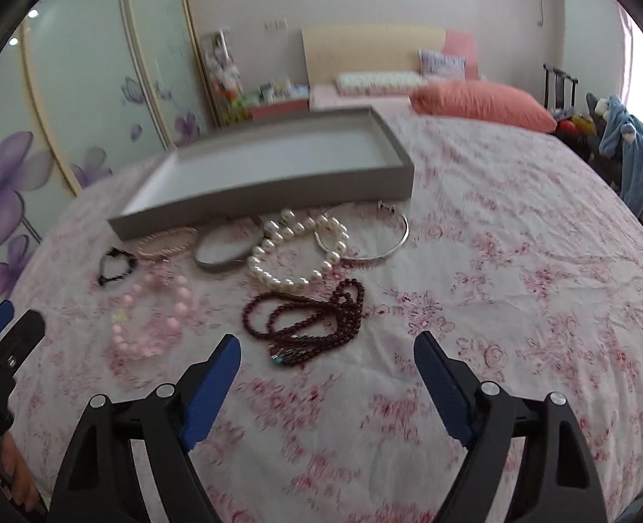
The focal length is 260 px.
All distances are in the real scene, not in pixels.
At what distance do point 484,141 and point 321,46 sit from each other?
1.981m

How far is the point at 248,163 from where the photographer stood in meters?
0.314

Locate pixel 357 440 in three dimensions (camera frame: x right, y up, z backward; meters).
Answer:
(0.017, -0.087, -0.106)

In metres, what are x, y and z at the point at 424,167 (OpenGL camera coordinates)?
(0.113, 0.104, -0.262)

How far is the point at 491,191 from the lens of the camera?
0.224 metres

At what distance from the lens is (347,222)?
0.698 feet

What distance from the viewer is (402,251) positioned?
18.4 centimetres

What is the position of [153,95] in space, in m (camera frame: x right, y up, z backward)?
(-1.018, 1.002, -1.101)

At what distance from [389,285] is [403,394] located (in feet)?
0.233

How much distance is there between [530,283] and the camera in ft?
0.484

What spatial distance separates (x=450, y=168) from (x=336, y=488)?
303 mm

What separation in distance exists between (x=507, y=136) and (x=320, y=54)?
6.402 ft

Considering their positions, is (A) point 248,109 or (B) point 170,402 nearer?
(B) point 170,402

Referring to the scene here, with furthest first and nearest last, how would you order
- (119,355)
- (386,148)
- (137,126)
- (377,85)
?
1. (377,85)
2. (137,126)
3. (386,148)
4. (119,355)

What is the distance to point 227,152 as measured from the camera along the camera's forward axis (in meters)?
0.355

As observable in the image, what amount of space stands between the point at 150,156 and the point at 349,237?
1.579 meters

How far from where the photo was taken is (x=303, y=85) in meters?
1.843

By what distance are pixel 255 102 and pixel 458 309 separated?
2.112 metres

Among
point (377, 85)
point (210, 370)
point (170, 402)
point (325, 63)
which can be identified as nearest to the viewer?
point (170, 402)

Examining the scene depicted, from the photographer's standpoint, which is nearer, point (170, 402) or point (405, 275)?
point (170, 402)

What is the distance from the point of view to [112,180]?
1.414 ft

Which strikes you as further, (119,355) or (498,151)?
(498,151)

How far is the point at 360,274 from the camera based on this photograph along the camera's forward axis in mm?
175
